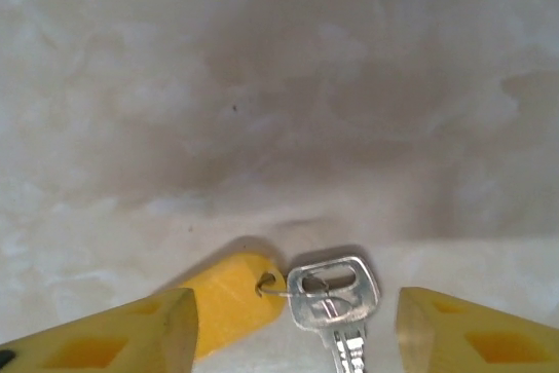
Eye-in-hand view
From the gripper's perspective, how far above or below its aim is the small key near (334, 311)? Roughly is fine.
2 cm down

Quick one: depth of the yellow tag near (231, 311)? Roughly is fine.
Approximately 11 cm

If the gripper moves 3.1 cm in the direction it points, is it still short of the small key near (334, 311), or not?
No

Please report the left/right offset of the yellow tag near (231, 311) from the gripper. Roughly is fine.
2 cm to the left

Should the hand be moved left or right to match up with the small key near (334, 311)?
Right

